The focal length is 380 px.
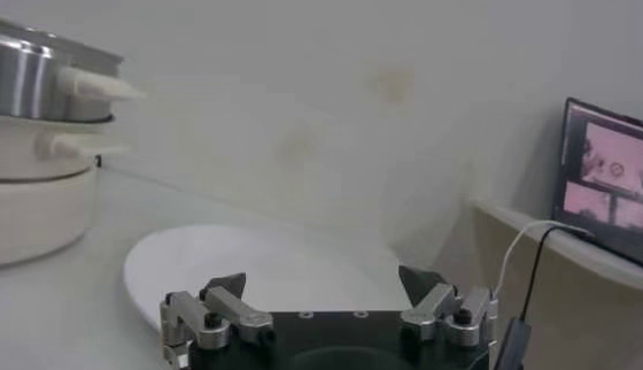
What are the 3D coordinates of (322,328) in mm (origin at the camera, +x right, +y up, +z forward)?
(0, -59, 157)

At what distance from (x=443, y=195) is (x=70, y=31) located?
0.82 metres

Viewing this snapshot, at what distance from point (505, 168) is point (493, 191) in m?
0.06

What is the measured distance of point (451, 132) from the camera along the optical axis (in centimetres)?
79.7

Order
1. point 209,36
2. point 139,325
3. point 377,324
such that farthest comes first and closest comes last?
point 209,36 > point 139,325 > point 377,324

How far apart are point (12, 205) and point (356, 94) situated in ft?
1.93

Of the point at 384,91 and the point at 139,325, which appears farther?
the point at 384,91

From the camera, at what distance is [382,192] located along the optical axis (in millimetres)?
807

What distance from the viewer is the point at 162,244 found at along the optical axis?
17.78 inches

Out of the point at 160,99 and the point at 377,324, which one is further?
the point at 160,99

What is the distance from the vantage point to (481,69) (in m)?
0.78

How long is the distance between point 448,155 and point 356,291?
415mm

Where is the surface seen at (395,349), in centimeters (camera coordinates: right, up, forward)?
(2.8, -6.2, 14.3)

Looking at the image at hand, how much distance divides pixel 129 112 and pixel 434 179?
63.6cm

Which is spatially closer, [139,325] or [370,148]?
[139,325]

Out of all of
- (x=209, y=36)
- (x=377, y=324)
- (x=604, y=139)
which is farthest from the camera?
(x=604, y=139)

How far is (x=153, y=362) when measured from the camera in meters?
0.30

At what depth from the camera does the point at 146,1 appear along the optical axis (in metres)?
0.71

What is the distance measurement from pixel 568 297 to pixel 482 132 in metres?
0.40

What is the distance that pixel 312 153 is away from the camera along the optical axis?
0.77m

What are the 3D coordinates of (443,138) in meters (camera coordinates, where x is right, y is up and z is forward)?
(0.253, 0.097, 0.797)

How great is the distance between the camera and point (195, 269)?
452 millimetres

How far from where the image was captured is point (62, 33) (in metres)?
0.70
